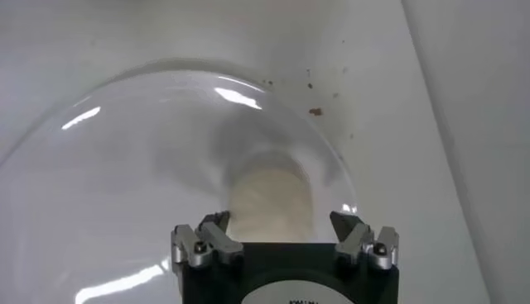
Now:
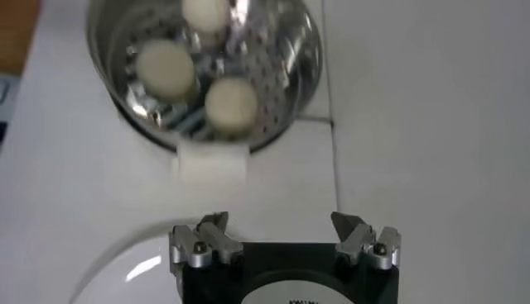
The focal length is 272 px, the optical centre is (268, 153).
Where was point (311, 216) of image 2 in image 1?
[366, 32]
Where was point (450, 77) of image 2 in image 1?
out of view
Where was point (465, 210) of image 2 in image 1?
out of view
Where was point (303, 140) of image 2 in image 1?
out of view
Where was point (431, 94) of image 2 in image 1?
out of view
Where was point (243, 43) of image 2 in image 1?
out of view
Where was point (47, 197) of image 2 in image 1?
out of view
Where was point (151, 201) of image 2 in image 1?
[85, 44]
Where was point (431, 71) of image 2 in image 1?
out of view
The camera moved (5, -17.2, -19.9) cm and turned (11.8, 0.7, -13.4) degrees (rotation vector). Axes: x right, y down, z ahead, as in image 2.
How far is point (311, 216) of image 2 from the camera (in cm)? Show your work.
In image 1: (366, 32)
Lens distortion: small
Corrected for the turn = (366, 32) rotated by (-11.8, -0.7, 13.4) degrees = (374, 118)
Disparity in y = 118 - 216 = -98 px
Pixels from centre = 118 - 153 = -35 px
Depth = (focal length * move down - pixels from centre * move ahead) / disparity = (272 * (-17.2) - (-35) * (-19.9)) / (-98) = (-4678.4 - 696.5) / (-98) = -5374.9 / (-98) = 54.8 cm
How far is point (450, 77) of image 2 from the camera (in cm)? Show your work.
In image 1: out of view, so can't triangulate
Estimated depth: about 76.1 cm
